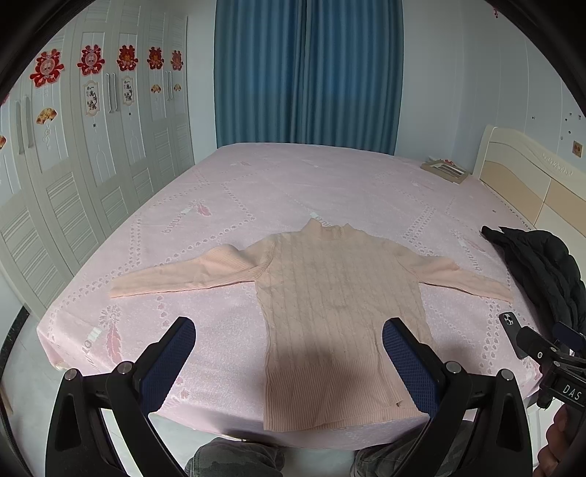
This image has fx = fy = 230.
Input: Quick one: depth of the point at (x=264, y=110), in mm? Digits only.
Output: 1909
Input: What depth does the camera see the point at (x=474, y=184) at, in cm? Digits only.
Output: 123.2
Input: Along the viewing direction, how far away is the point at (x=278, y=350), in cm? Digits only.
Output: 35.0
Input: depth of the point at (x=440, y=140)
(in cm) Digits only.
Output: 180.0
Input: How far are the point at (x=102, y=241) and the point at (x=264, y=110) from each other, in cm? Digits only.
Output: 184.8
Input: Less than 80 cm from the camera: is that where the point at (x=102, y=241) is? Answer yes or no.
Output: no
